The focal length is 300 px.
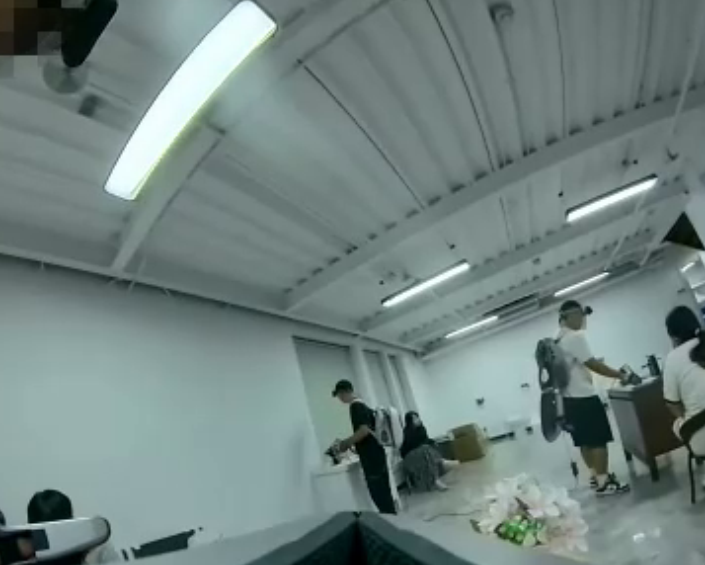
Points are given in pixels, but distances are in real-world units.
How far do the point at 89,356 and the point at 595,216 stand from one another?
576.6cm

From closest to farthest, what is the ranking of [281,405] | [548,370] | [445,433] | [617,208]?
[548,370]
[281,405]
[617,208]
[445,433]

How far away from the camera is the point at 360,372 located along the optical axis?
4.670 m

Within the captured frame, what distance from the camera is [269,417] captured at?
2.755m

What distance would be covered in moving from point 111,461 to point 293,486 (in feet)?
5.643

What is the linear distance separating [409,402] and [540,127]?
432.3 cm

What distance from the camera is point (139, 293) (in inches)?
93.21

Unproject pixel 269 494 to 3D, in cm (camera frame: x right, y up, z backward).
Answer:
(-79.2, -190.6, -222.3)

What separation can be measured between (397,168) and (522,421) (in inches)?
170.91

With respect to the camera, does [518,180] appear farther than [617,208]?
No

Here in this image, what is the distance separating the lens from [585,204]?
2857 mm

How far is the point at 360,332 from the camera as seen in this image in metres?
4.913

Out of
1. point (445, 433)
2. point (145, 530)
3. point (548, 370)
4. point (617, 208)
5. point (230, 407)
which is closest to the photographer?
point (145, 530)

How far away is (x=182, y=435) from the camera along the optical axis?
6.470 feet

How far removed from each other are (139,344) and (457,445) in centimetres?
505.0

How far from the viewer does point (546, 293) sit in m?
4.698

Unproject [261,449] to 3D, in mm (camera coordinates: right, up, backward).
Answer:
(-889, -1548, -2465)

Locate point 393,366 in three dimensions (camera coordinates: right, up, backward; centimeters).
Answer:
(76.1, -150.2, -523.1)

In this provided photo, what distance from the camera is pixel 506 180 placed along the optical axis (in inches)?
100.61

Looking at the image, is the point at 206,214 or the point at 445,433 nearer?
the point at 206,214

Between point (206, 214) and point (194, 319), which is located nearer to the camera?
point (206, 214)

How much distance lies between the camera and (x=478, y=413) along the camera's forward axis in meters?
4.565

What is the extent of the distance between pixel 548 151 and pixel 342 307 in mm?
3177
